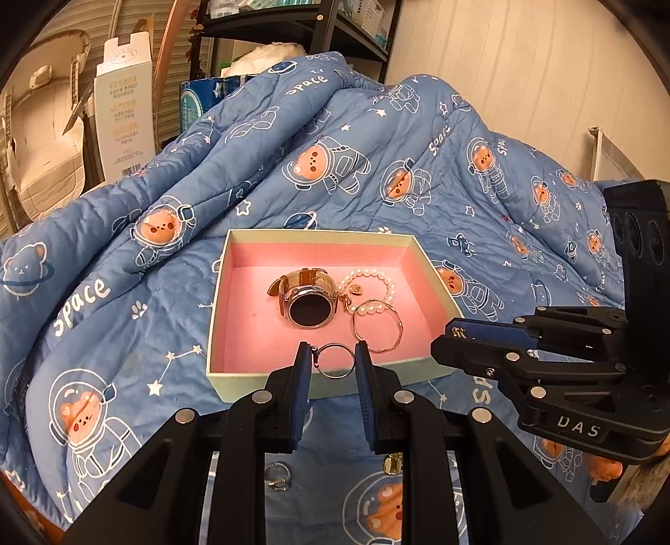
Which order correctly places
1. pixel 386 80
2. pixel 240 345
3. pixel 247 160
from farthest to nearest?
1. pixel 386 80
2. pixel 247 160
3. pixel 240 345

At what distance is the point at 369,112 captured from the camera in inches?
11.61

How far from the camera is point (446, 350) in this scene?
0.421 feet

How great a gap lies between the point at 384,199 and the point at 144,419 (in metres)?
0.390

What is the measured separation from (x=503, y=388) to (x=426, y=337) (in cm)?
14.7

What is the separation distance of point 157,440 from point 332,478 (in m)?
0.129

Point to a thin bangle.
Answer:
(379,327)

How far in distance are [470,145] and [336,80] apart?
0.262m

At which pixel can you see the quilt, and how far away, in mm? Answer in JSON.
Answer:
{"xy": [377, 167], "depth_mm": 334}

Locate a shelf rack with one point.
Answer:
(314,29)

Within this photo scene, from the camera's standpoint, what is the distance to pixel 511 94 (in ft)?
2.556

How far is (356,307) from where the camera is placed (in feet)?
0.827

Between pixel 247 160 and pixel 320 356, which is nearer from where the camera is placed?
pixel 320 356

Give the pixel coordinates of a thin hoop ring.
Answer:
(335,360)

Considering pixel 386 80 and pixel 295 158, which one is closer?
pixel 295 158

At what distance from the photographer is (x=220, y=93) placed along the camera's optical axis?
0.354 meters

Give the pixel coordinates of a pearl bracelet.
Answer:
[377, 289]

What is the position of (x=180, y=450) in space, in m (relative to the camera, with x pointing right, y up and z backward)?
(-0.042, -0.046, -0.050)

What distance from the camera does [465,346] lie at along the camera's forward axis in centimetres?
12.0

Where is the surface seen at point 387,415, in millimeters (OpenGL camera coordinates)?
(17, -43, -74)

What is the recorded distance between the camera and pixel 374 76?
101.7cm

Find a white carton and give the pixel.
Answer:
(122, 112)

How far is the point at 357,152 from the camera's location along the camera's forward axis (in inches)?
11.94
